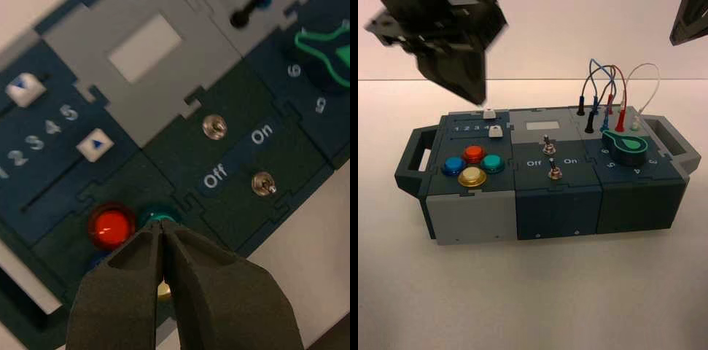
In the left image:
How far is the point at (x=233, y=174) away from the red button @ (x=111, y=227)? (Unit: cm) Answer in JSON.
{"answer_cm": 9.3}
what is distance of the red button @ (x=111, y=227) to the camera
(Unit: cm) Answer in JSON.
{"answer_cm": 20.2}
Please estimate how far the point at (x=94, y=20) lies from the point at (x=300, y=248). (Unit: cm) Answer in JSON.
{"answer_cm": 27.7}
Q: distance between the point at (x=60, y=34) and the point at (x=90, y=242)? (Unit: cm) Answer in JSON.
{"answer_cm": 14.0}
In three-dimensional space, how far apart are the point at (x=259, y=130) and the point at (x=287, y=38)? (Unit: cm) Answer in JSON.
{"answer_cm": 7.0}
